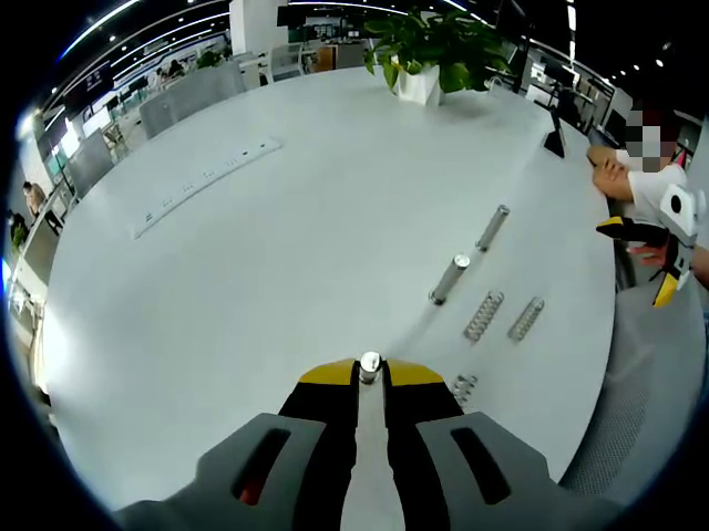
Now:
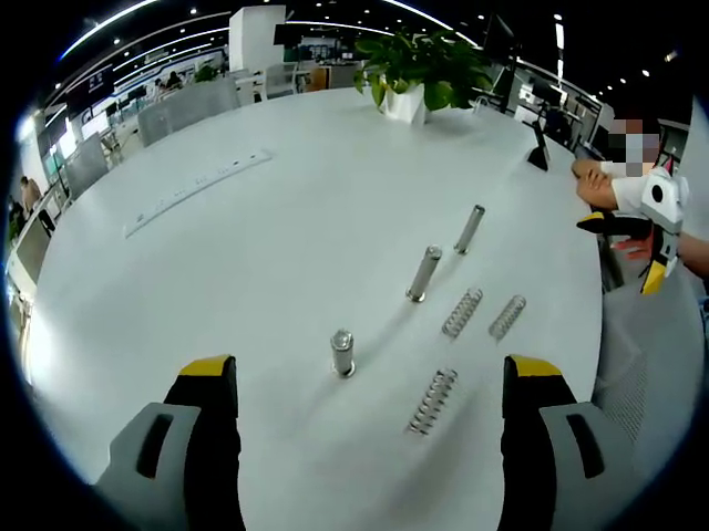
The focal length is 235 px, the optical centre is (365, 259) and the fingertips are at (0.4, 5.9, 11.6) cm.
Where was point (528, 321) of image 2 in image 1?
[546, 322]
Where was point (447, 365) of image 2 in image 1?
[467, 370]
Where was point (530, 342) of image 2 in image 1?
[546, 344]
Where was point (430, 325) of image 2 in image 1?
[452, 329]
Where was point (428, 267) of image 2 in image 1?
[453, 274]
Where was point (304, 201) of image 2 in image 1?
[318, 195]
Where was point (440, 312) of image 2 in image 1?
[462, 315]
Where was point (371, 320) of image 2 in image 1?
[395, 323]
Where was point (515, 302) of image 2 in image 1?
[534, 304]
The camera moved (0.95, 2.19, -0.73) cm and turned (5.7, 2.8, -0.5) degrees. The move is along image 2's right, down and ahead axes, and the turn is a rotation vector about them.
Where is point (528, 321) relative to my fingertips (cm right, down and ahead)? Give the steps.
In image 1: (546, 322)
Lens distortion: too large to triangulate
Depth ≈ 19.0 cm
Right of the camera ≈ 16.6 cm
Down from the camera ≈ 6.3 cm
From the fingertips = (right, down, depth) - fingertips = (16.6, 6.3, 19.0) - (0.4, 5.9, 11.6) = (16.2, 0.4, 7.4) cm
If I closed now, would that point be between the fingertips? no
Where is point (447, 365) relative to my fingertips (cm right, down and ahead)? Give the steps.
In image 1: (467, 370)
Lens distortion: too large to triangulate
Depth ≈ 16.3 cm
Right of the camera ≈ 6.4 cm
Down from the camera ≈ 8.4 cm
From the fingertips = (right, down, depth) - fingertips = (6.4, 8.4, 16.3) - (0.4, 5.9, 11.6) = (6.0, 2.5, 4.7) cm
If I closed now, would that point be between the fingertips? no
